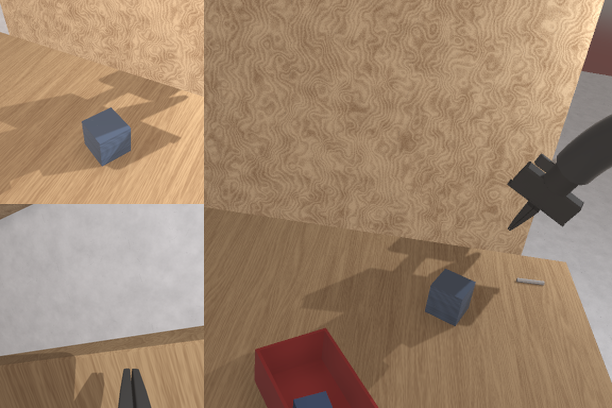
Relative to the camera, the surface at (68, 294) is deeper than the surface at (131, 350) by thirty inches.
Relative to the camera, the surface at (87, 328) is deeper than the surface at (175, 299) by six inches.
Relative to the camera, the surface at (193, 291) is deeper than the surface at (108, 360) by twenty-three inches.
The depth of the surface at (113, 239) is thirty-two inches.
The Euclidean distance from the surface at (68, 294) to the surface at (108, 360) measures thirty inches.
A straight line from the surface at (87, 328) to the surface at (113, 239) would be thirteen inches long.
